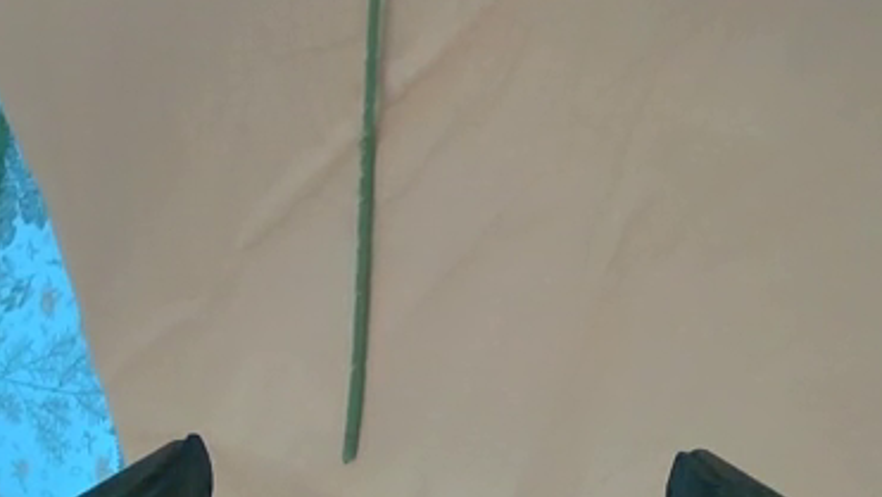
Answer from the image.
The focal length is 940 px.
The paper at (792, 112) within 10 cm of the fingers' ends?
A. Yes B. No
B. No
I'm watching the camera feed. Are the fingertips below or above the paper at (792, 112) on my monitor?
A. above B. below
B. below
